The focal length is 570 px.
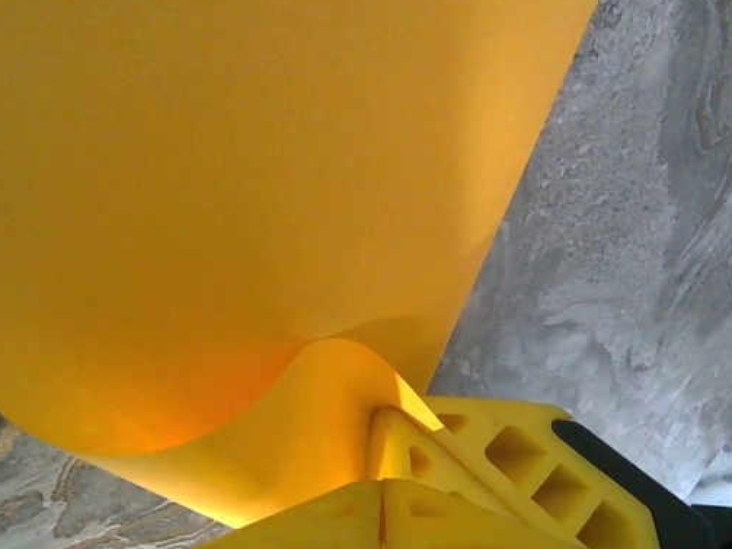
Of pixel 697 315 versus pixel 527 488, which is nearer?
pixel 527 488

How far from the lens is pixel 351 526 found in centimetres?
7.2

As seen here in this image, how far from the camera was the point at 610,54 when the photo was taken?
0.125 meters

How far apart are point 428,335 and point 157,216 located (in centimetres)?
7.2

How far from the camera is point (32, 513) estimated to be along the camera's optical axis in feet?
0.295

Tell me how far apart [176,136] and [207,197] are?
10 mm

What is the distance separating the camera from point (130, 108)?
0.070 meters

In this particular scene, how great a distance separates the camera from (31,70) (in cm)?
6.2

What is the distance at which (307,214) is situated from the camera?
0.095 m

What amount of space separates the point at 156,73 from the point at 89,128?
10mm

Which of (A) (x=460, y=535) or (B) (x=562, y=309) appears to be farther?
(B) (x=562, y=309)

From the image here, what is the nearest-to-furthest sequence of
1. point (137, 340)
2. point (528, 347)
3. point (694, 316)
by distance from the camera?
point (137, 340) < point (528, 347) < point (694, 316)

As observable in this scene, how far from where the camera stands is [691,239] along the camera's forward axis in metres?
0.212

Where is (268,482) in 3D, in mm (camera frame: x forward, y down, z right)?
(120, 44, -21)

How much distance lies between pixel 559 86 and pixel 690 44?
2.08 inches

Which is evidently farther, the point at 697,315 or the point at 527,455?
the point at 697,315

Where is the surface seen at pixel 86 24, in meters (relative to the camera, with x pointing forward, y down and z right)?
(0.063, -0.027, -0.031)

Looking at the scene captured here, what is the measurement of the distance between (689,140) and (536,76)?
3.40 inches

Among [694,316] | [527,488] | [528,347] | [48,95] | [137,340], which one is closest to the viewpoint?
[48,95]

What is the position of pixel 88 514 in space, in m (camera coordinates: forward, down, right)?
(0.097, 0.042, -0.048)

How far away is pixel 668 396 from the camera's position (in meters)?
0.309

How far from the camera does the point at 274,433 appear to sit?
11.6 centimetres

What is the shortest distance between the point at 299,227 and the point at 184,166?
23 mm
